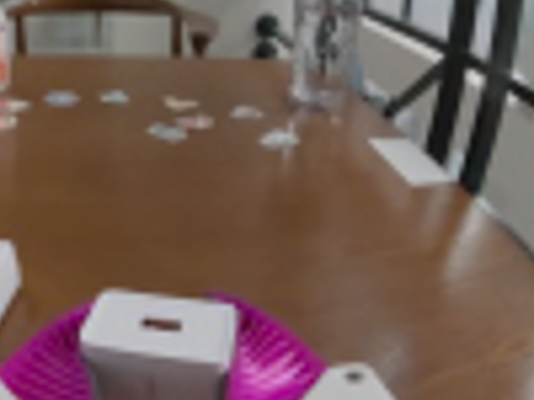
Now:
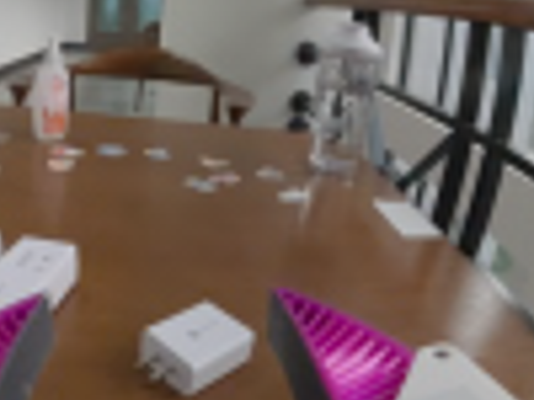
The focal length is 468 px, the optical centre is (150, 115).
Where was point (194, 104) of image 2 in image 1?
[155, 35]
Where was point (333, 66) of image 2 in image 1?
out of view
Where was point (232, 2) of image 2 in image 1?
out of view
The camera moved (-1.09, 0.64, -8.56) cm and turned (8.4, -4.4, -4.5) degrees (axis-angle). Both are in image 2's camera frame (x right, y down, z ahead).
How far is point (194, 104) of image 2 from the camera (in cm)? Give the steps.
Same point in image 1: (155, 35)
Lens distortion: small
With the camera's turn undone = (155, 35) rotated by (-8.4, 4.4, 4.5) degrees = (194, 106)
Parallax in y = 106 − 104 = 2 px, too small to triangulate
Depth by eye ≈ 183.7 cm
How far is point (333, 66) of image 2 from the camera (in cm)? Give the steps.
Same point in image 1: out of view, so can't triangulate
Depth by eye ≈ 55.0 cm
